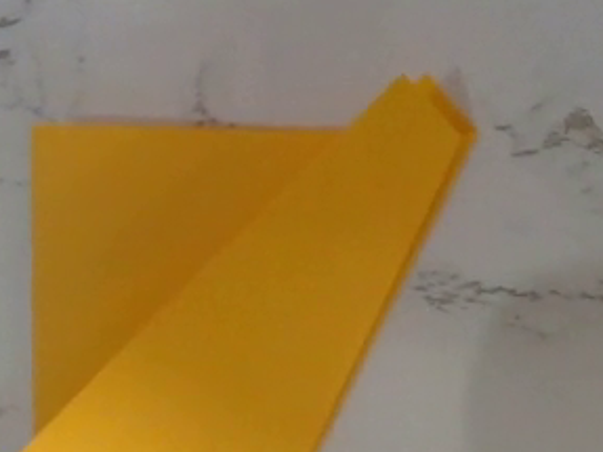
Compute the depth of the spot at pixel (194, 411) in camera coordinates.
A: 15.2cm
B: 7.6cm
A
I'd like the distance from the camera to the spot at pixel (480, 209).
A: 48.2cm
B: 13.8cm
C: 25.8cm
B
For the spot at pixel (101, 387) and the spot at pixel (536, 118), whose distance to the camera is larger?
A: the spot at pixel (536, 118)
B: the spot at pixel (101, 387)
B
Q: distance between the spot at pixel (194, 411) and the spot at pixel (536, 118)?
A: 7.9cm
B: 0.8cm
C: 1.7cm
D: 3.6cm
A
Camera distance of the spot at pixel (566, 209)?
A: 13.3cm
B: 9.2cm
A
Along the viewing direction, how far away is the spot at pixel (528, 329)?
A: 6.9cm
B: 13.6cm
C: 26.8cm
B
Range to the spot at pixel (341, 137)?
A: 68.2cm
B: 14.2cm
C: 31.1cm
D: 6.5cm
B
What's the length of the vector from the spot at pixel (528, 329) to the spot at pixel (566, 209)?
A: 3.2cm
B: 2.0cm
B
